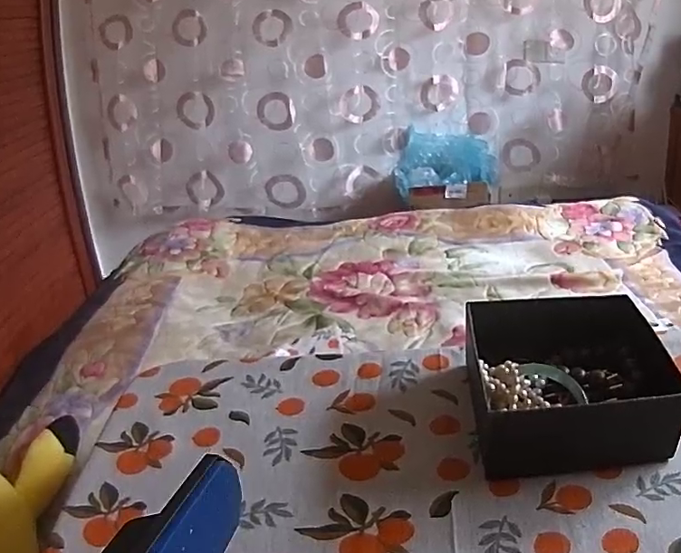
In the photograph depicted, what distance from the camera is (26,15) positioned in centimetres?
97.1

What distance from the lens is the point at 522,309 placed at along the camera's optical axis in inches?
15.47

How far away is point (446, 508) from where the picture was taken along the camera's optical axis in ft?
0.983

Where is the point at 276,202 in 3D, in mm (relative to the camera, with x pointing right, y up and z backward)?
(-258, 292, -2200)

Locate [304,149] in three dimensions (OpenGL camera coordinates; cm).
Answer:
(-14.8, 48.3, -211.4)

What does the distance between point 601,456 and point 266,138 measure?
77.15 inches

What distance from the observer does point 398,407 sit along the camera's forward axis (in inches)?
15.27

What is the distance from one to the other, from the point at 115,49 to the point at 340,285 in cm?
147.6

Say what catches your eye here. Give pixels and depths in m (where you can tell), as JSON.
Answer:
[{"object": "white pearl string", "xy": [509, 386]}, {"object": "black open box", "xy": [580, 409], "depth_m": 0.282}, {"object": "floral bedspread", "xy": [394, 273], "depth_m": 1.249}]

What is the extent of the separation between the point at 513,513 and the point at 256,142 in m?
1.976

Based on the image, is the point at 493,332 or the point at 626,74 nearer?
the point at 493,332

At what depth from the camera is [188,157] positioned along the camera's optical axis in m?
2.132

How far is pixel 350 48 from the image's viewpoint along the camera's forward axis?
195.6 centimetres

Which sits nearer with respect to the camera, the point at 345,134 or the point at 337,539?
the point at 337,539

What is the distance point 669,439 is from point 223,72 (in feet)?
6.640

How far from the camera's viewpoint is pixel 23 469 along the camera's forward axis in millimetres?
607

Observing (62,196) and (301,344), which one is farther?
(62,196)

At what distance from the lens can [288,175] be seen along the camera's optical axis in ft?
7.069
